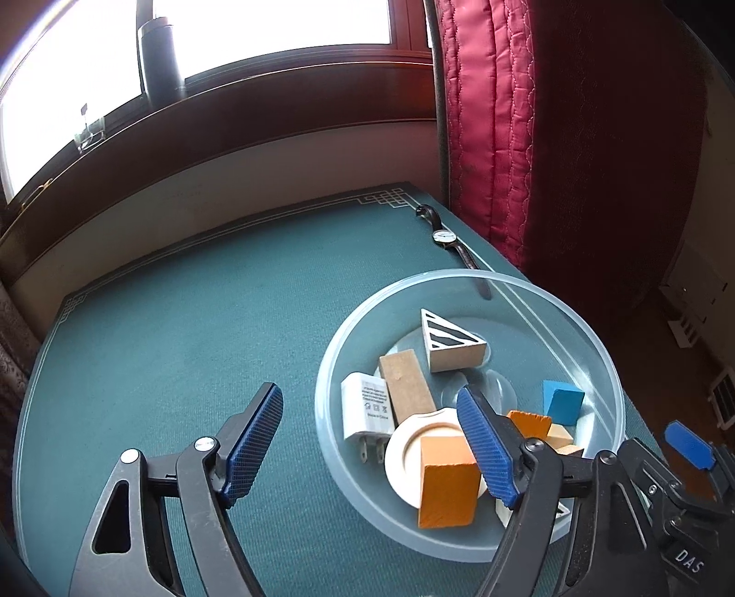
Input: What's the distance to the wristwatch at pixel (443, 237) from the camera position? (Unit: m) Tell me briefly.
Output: Roughly 0.338 meters from the viewpoint.
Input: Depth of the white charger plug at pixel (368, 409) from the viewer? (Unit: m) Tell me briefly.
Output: Its depth is about 0.168 meters.
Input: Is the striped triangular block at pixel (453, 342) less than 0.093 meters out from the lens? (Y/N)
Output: N
